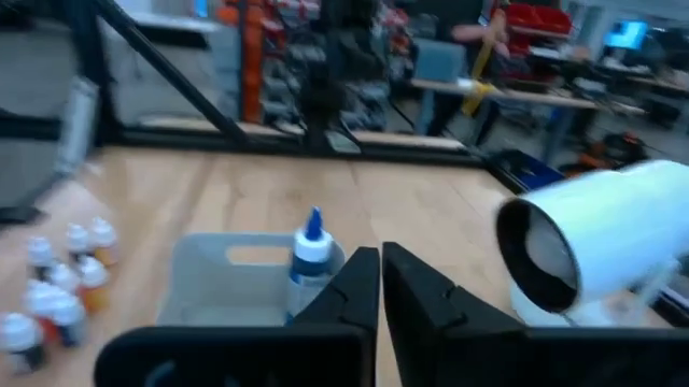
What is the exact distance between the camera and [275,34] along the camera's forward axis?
82.61 inches

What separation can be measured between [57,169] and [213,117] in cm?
23.4

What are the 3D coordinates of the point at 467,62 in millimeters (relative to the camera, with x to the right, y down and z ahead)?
(773, -855, 2228)

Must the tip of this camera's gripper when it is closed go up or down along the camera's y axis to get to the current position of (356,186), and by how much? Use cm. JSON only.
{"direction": "up", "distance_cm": 3.6}

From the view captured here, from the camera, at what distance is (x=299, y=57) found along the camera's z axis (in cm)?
44.7

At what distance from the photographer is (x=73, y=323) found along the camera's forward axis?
26.2cm

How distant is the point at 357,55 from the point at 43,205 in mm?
420

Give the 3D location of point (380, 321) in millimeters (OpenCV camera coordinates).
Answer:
(33, 119, 334)

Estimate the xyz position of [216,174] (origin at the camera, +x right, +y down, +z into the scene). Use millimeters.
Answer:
(-204, -35, 553)

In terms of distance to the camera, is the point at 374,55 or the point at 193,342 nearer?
the point at 193,342

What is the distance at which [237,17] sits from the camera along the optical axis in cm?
225.0

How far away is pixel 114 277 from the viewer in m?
0.337

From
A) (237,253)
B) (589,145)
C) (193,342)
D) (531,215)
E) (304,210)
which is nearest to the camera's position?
(193,342)

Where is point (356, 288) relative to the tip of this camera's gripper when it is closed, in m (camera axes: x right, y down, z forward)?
(-0.008, 0.001, -0.036)

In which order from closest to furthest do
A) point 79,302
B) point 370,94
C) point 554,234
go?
point 79,302 → point 554,234 → point 370,94

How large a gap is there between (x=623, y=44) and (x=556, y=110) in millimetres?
1355

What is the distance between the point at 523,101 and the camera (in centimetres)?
231.0

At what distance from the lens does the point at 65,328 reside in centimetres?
26.1

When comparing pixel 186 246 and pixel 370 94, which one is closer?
pixel 186 246

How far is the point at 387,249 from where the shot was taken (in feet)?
0.331

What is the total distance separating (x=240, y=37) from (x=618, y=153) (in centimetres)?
269.4

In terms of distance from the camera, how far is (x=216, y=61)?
244.3 cm

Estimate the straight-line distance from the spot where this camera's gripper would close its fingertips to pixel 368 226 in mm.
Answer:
373

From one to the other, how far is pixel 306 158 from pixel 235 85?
6.843 ft

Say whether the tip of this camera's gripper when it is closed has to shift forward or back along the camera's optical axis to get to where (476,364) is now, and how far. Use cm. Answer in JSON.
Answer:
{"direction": "back", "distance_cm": 6.2}

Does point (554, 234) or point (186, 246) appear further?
point (554, 234)

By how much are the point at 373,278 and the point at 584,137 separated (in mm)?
4129
